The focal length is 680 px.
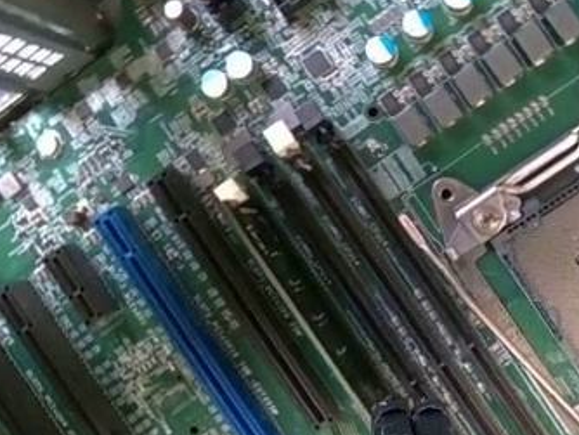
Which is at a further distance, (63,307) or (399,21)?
(63,307)

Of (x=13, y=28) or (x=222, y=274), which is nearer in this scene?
(x=13, y=28)

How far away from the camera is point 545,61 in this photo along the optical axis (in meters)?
0.192

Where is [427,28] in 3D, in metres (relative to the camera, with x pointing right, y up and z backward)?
(0.039, 0.053, -0.190)

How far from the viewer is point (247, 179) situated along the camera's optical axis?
207mm

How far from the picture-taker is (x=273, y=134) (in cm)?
18.9

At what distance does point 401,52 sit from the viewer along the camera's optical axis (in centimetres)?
20.0

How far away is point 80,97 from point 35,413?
0.101 meters

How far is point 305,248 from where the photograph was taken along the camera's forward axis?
203mm

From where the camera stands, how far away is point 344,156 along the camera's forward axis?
7.80 inches

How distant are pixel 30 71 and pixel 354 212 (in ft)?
0.334

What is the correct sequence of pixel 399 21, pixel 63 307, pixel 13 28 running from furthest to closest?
1. pixel 63 307
2. pixel 399 21
3. pixel 13 28

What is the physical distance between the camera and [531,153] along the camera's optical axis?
0.636 feet

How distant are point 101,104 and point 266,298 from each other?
79mm

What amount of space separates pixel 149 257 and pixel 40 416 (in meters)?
0.065

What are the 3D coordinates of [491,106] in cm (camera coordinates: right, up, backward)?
(5.9, 3.2, -19.5)

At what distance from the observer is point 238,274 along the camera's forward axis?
0.203 metres

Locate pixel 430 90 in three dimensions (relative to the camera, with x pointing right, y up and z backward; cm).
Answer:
(4.2, 3.7, -19.8)

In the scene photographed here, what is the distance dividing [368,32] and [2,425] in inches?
6.79

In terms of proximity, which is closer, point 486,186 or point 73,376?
point 486,186

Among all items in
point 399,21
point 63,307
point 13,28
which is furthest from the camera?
point 63,307

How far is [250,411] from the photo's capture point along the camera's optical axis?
0.202m

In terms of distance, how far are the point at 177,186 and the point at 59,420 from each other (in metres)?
0.088
